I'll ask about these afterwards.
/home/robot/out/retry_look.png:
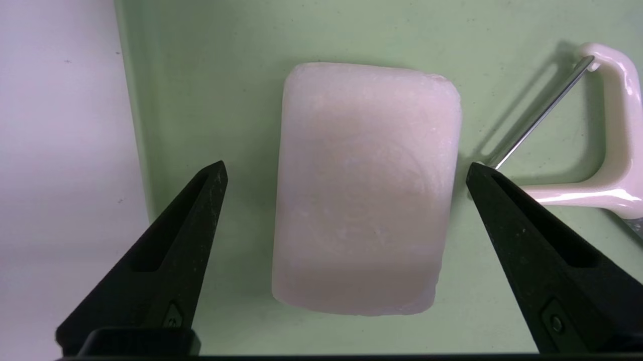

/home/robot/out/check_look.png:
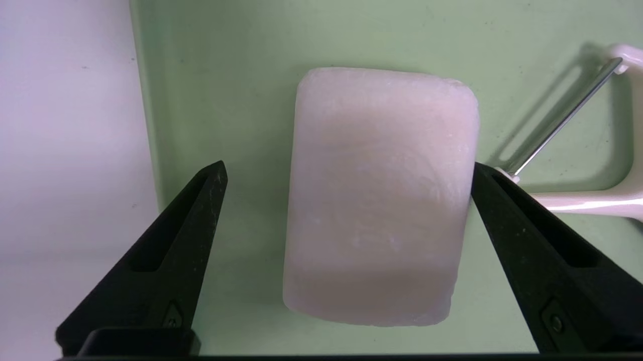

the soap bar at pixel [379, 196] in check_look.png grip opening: 0.058 meters
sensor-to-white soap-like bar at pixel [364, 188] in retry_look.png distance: 0.110 meters
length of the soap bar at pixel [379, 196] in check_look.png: 0.082 meters
